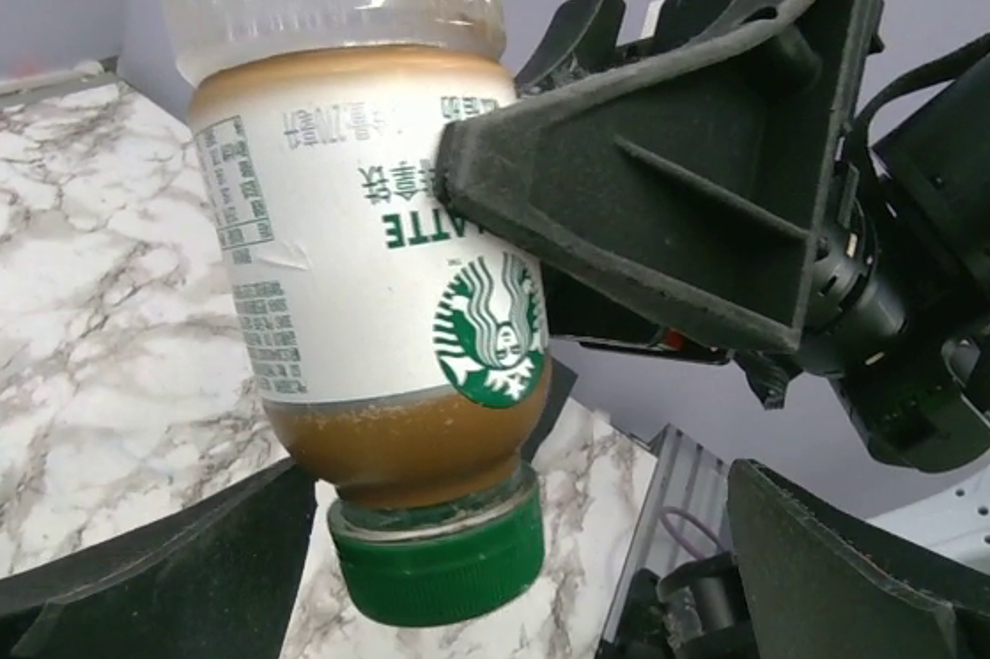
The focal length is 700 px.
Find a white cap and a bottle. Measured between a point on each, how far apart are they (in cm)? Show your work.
White cap: at (236, 7), depth ≈ 9.7 cm
Bottle: at (394, 321), depth ≈ 10.4 cm
Difference in the image plane ≈ 4.8 cm
Depth difference = 10.4 - 9.7 = 0.7 cm
Distance = √(difference in the image plane² + depth difference²) = √(4.8² + 0.7²) = 4.9 cm
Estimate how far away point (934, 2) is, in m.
0.520
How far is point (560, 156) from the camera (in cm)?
11.1
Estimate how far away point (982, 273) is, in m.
0.220
